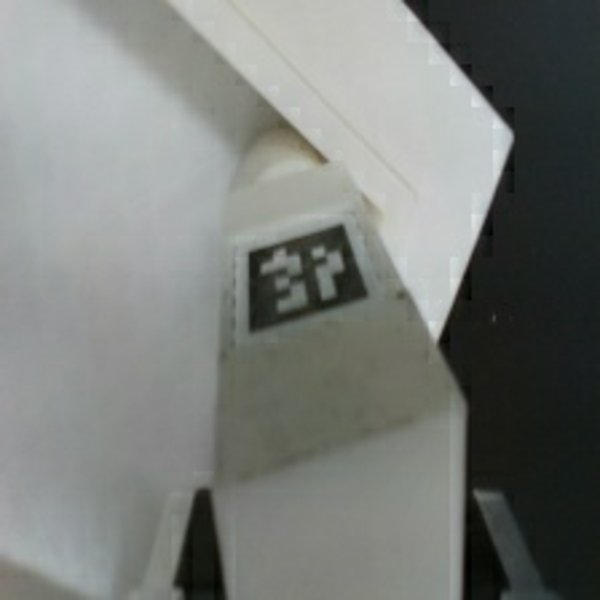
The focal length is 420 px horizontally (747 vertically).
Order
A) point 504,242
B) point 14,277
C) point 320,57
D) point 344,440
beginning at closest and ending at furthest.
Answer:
point 344,440
point 320,57
point 14,277
point 504,242

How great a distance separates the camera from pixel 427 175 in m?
0.116

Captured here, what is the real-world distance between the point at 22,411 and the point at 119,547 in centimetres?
4.3

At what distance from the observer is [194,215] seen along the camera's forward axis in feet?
0.444

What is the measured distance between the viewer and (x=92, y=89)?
123 mm

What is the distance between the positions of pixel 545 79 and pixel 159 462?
0.507 ft

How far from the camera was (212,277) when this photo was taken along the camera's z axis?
0.141 metres

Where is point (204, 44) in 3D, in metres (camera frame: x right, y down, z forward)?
(-0.029, -0.042, 0.125)

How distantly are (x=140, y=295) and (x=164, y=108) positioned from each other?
3.6 centimetres

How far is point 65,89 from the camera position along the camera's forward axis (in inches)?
4.80

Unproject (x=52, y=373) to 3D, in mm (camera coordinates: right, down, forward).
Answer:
(-83, 14, 140)

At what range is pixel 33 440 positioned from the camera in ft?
0.471

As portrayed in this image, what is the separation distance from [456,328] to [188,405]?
10.1 centimetres

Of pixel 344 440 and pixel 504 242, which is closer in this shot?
pixel 344 440

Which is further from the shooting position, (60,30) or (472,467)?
(472,467)

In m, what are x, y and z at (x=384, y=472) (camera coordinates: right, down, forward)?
(0.012, 0.015, 0.062)

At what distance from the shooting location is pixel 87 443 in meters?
0.147

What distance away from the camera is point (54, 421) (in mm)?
143

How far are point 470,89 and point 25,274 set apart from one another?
134mm

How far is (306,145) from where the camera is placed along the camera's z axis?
11.8 centimetres

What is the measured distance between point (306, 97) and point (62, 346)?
93 millimetres

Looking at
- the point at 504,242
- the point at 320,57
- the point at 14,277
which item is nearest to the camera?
the point at 320,57

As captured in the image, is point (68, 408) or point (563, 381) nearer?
point (68, 408)
